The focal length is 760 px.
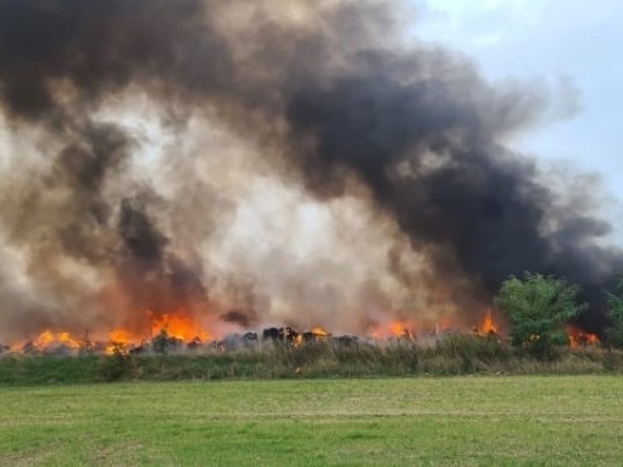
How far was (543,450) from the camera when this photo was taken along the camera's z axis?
13.7m

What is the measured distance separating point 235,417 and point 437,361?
28.1 meters

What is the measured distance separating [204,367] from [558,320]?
2321cm

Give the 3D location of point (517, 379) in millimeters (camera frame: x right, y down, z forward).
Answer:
(10095, 7171, 37333)

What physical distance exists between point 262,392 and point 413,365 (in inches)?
686

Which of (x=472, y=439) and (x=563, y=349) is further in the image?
(x=563, y=349)

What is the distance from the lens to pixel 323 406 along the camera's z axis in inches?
937

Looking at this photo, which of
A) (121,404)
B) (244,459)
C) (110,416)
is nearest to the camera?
(244,459)

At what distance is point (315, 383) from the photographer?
38.2 metres

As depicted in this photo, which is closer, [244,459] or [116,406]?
[244,459]

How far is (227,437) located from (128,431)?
3.15 meters

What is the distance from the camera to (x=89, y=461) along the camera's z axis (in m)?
14.1

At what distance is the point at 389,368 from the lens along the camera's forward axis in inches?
1837

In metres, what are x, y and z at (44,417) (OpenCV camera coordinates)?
(-7.86, 5.42, 22.58)

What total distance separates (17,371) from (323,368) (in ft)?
64.8

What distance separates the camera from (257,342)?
179ft

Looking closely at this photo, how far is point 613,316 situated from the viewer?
49.9 m

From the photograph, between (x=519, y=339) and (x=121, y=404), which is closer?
(x=121, y=404)

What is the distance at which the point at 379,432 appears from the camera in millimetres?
16703

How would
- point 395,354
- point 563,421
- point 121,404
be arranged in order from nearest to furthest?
point 563,421 < point 121,404 < point 395,354

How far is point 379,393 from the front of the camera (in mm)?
29598

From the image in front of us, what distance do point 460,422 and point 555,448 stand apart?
4.31m

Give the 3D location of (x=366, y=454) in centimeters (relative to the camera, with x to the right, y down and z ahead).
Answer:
(100, 402, 1391)
